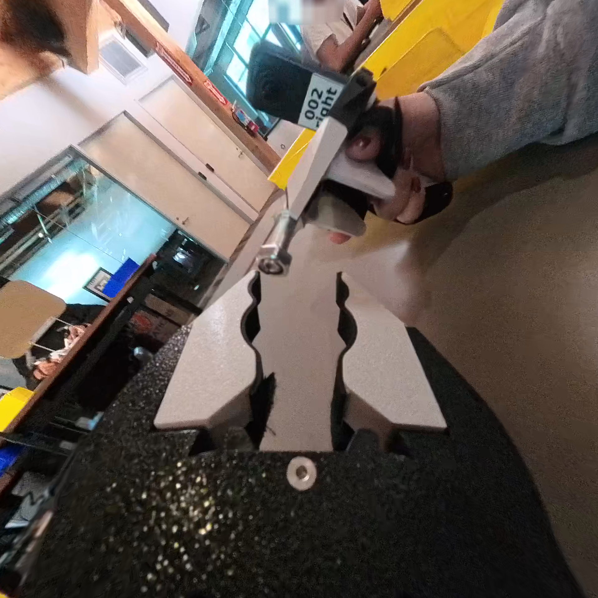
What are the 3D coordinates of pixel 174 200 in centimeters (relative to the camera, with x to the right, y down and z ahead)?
(-193.1, -153.3, 390.3)

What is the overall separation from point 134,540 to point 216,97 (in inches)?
157.62

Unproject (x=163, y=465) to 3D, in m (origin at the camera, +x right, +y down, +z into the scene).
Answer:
(-0.029, 0.036, 0.054)

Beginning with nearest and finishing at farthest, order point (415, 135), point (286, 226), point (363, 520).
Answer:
point (363, 520) < point (286, 226) < point (415, 135)

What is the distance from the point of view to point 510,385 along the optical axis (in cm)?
12.3

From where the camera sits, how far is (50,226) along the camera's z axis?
303.5cm

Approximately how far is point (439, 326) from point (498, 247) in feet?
0.223

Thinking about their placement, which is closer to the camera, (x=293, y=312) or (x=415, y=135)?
(x=415, y=135)

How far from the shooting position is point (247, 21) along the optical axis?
4.177 m

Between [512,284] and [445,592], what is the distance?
162 mm

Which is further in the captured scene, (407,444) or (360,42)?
(360,42)

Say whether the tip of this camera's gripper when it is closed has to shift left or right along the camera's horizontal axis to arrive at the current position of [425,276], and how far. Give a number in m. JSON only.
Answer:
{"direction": "right", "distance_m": 0.101}

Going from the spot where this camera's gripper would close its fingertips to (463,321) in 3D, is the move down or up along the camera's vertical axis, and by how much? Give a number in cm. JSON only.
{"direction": "down", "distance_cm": 3.0}

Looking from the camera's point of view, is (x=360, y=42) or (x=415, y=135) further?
(x=360, y=42)

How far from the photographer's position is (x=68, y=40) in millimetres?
3024

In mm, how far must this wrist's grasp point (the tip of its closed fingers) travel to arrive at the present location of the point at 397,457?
113

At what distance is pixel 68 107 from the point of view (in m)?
3.199

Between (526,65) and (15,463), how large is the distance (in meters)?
1.987

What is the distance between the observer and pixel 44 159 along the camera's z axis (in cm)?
298.8

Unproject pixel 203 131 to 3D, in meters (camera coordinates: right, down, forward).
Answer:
(-1.643, -2.886, 4.317)

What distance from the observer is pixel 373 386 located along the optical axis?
72 mm

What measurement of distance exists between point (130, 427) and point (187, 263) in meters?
4.325

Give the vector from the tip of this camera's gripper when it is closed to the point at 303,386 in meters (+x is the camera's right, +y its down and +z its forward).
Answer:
(0.004, 0.095, 0.076)

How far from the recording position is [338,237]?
7.30 inches

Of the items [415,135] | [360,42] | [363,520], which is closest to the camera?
[363,520]

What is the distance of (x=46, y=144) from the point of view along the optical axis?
3020 mm

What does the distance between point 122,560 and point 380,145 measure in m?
0.196
